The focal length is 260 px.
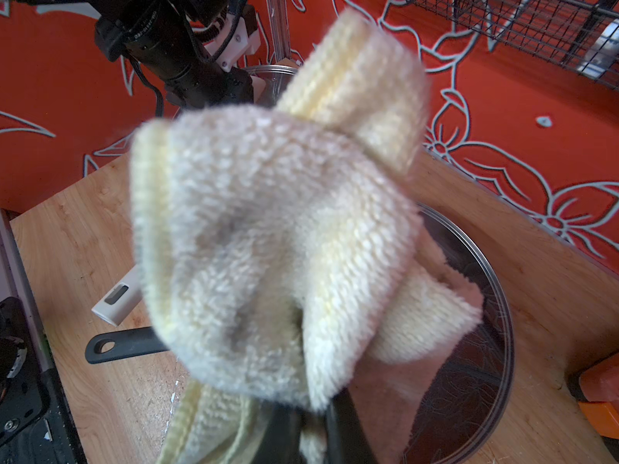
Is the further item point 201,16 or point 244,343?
point 201,16

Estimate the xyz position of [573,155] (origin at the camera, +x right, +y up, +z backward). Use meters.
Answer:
(0.389, 0.105, -0.374)

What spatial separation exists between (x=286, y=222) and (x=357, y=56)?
38mm

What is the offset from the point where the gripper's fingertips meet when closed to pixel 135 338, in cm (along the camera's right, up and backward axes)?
(-20.0, -6.4, -20.6)

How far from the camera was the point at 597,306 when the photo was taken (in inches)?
15.19

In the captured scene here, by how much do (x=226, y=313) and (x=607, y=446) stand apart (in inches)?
19.68

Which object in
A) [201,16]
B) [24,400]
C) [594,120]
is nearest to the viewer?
[201,16]

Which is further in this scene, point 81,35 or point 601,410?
point 81,35

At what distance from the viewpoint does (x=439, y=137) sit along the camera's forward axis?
522 mm

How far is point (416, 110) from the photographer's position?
2.37 inches

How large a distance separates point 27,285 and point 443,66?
0.799 m

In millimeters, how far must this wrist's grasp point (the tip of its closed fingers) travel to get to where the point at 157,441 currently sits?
377

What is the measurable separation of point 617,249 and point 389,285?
569mm

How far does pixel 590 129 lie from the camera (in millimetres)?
344

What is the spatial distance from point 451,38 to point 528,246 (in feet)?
1.129

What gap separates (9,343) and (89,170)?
0.364m

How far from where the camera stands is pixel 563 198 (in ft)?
1.367

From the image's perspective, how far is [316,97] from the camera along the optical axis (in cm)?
5.9

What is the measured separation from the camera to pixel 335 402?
0.067 metres

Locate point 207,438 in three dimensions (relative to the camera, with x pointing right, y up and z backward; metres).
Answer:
(-0.030, -0.057, -0.079)

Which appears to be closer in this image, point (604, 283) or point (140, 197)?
point (140, 197)

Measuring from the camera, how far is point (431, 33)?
425 millimetres

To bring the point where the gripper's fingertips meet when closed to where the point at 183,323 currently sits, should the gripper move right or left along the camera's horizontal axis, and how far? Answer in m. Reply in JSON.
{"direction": "left", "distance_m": 0.031}

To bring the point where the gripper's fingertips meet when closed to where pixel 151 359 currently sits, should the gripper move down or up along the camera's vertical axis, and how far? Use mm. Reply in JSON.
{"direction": "down", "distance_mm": 125}

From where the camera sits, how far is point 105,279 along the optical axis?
0.448m

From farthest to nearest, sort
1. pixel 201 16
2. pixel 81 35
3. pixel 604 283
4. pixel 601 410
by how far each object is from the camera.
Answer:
pixel 81 35, pixel 604 283, pixel 601 410, pixel 201 16

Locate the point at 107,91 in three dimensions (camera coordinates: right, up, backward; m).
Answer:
(-0.416, 0.271, -0.536)
